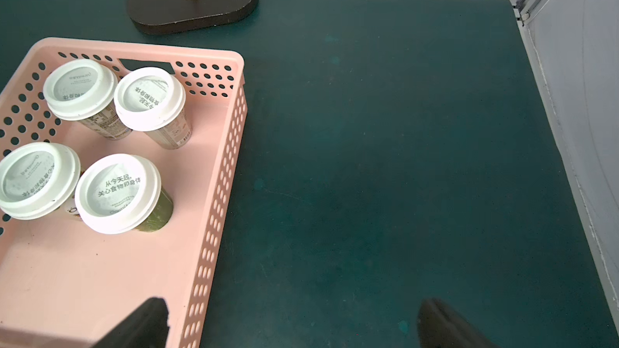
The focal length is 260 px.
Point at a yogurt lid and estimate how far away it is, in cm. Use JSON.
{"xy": [35, 175], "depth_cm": 25.8}
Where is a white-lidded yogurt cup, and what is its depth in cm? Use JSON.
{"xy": [79, 87], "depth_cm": 29.8}
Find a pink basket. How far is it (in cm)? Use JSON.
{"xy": [20, 292], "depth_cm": 27.9}
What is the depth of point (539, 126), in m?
0.362
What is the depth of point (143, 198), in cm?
24.2
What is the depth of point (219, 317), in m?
0.269
